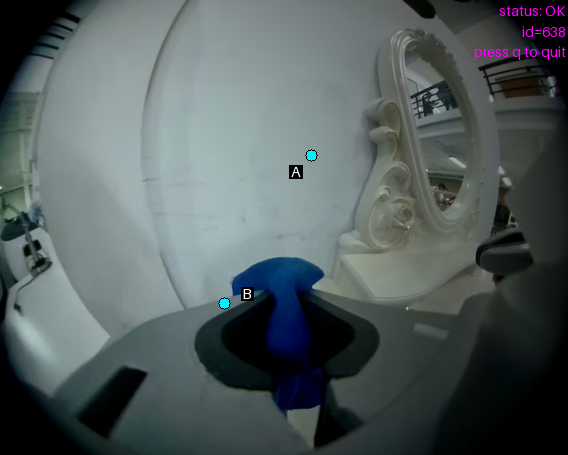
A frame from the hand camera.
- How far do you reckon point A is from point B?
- 294 mm.
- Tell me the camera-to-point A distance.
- 267 mm.
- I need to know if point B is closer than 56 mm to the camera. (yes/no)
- No.
